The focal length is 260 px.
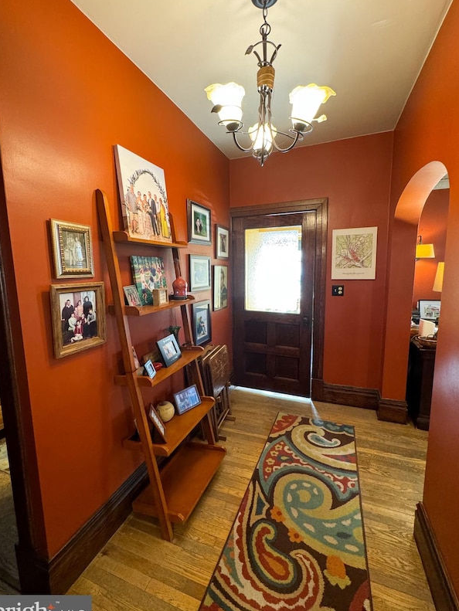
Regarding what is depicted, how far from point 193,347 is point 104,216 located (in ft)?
3.58

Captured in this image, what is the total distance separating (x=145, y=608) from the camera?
1.20 meters

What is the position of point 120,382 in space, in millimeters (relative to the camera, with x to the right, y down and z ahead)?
(-603, 428, 1465)

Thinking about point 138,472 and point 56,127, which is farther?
point 138,472

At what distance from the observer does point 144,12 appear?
1295mm

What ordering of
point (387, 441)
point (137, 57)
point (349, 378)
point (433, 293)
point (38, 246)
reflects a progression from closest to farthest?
1. point (38, 246)
2. point (137, 57)
3. point (387, 441)
4. point (349, 378)
5. point (433, 293)

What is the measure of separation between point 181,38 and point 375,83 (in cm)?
134

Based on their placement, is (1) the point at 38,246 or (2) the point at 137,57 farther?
(2) the point at 137,57

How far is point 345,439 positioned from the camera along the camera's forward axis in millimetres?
2323

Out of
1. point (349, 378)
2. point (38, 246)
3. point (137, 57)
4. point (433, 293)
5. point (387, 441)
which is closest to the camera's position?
point (38, 246)

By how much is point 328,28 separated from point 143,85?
1.14m

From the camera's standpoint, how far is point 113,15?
4.28ft

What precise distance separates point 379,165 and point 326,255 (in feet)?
3.20

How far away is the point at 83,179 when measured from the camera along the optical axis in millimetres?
1310

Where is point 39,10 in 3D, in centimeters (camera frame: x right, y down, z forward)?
(-80, -125, 109)

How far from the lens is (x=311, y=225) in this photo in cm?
283

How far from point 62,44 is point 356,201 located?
2.54m

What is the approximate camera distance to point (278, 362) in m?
3.16

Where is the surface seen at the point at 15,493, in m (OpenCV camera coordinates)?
(-0.95, 0.84, 1.18)

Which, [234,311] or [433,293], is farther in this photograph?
[433,293]

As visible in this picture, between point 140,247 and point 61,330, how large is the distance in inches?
28.5

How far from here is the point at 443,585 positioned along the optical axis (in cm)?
113

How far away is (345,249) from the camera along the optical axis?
8.96ft
